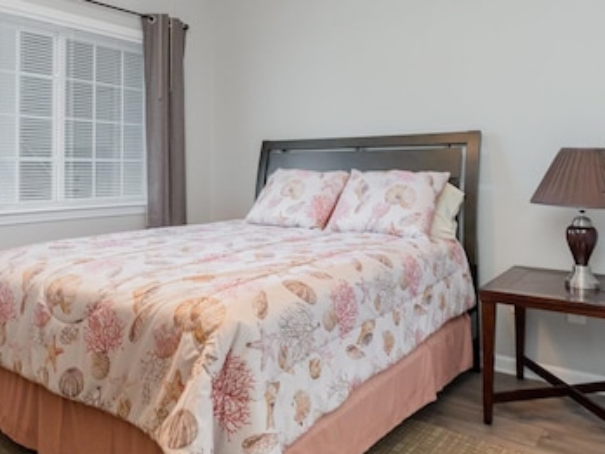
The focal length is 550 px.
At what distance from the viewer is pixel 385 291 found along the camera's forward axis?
7.22ft

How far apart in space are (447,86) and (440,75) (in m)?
0.08

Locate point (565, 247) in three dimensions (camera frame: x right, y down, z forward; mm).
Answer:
(1383, 100, 3065)

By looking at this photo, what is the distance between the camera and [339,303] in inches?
74.9

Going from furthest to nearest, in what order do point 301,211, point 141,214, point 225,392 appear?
point 141,214
point 301,211
point 225,392

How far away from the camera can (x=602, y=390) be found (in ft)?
8.92

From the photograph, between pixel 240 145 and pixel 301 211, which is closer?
pixel 301 211

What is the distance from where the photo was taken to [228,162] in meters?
4.41

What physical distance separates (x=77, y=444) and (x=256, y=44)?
127 inches

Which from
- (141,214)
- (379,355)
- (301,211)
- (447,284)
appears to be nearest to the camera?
(379,355)

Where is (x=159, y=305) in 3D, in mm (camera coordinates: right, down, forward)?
(-417, 223, 1562)

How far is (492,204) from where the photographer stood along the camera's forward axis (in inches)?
128

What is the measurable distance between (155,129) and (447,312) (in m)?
2.35

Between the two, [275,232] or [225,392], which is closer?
[225,392]

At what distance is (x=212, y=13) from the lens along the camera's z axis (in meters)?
4.38

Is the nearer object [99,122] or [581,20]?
[581,20]

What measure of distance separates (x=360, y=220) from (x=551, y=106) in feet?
3.88

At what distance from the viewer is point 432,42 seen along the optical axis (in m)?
3.38

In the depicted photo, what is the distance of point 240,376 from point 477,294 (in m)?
2.08

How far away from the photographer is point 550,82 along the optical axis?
3028 mm

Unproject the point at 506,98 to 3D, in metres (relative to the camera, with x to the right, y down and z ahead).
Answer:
(1.14, -0.73, 3.16)

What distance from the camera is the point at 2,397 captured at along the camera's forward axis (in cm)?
211

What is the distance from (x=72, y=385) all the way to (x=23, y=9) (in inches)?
95.3
